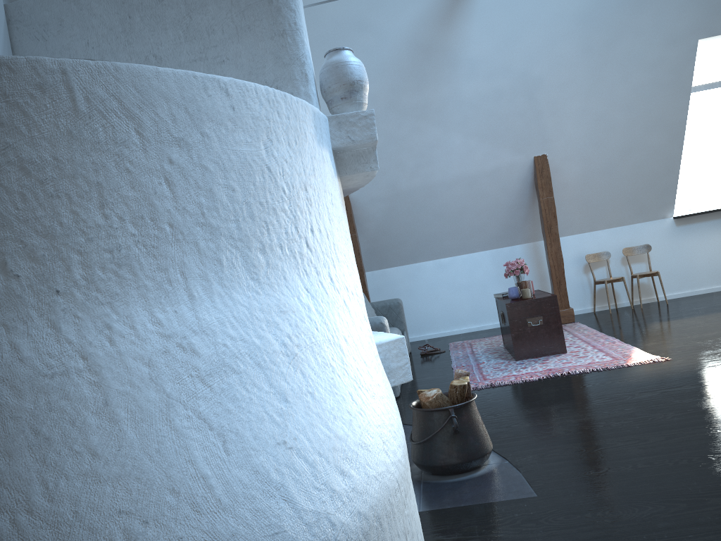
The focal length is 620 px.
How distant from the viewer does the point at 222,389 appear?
4.82 ft

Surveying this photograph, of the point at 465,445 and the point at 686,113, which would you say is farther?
the point at 686,113

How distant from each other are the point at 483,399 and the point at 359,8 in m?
3.71

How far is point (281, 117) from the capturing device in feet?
6.57

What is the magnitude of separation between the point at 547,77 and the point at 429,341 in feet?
10.5

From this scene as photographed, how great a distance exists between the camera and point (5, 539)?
1141mm

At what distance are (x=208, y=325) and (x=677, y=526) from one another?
5.20 feet

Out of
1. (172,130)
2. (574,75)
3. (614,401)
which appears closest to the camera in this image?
(172,130)

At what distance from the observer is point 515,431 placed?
10.7ft

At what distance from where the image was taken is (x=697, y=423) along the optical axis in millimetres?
2886

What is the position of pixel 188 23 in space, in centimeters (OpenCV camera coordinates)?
(-68, -98, 248)

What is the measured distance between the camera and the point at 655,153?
680cm

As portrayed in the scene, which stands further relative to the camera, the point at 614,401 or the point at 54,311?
the point at 614,401

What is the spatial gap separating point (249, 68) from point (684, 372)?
3.14 metres

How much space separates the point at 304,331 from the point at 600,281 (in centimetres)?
610

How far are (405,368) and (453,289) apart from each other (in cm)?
504

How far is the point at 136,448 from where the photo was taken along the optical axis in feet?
4.24

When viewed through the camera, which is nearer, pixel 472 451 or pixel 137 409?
pixel 137 409

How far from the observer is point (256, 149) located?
1.86m

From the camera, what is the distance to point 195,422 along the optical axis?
54.4 inches

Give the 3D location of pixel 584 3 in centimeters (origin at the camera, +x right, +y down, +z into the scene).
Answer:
(206, -245, 574)

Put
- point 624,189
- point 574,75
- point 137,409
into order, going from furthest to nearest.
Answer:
point 624,189 > point 574,75 > point 137,409

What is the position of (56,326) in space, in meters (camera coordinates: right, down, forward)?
(-0.68, 0.12, 1.39)
